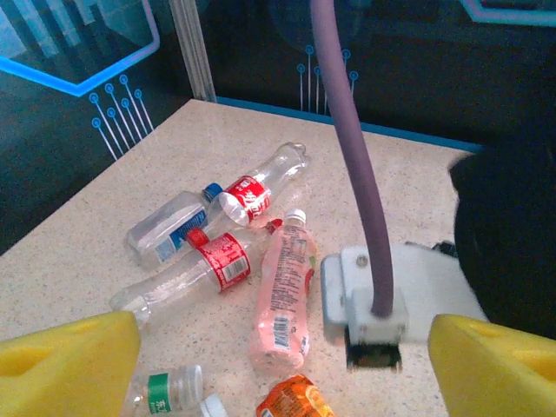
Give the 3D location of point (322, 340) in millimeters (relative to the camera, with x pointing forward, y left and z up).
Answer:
(389, -52, -153)

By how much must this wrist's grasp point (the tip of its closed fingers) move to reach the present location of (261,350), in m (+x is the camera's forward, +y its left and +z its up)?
(0.235, 0.018, -0.104)

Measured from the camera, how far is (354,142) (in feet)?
0.31

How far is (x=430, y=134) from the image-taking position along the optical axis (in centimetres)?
65.7

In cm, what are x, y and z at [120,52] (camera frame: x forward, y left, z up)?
(61.0, 28.7, 28.3)

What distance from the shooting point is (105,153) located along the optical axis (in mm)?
639

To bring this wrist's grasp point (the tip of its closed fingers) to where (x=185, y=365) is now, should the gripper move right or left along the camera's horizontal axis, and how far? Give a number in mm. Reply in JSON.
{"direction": "left", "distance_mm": 106}

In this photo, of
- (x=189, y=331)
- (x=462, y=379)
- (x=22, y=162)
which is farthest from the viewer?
(x=22, y=162)

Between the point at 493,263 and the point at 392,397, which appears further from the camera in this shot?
the point at 392,397

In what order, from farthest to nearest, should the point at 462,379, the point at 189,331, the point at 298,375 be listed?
the point at 189,331 > the point at 298,375 > the point at 462,379

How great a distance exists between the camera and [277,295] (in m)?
0.36

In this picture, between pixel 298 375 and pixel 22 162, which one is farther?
pixel 22 162

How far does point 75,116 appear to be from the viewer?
56.6 cm

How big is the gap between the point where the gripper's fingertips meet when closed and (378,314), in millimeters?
56

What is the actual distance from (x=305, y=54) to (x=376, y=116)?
0.19 m

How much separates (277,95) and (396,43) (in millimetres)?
276

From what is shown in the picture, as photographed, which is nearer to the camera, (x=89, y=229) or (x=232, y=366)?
(x=232, y=366)

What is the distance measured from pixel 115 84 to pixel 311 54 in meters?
0.37

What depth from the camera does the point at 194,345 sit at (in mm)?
397

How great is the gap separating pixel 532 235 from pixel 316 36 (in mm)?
75

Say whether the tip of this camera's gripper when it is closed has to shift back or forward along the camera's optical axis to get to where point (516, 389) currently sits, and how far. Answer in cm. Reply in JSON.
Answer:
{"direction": "back", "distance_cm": 3.3}

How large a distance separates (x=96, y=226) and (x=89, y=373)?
0.54 metres

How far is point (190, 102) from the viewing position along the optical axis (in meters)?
0.80

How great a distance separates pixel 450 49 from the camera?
54.4 cm

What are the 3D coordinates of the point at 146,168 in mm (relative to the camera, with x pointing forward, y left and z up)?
(639, 249, 76)

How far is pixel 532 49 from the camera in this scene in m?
0.50

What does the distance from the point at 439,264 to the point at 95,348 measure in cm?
14.7
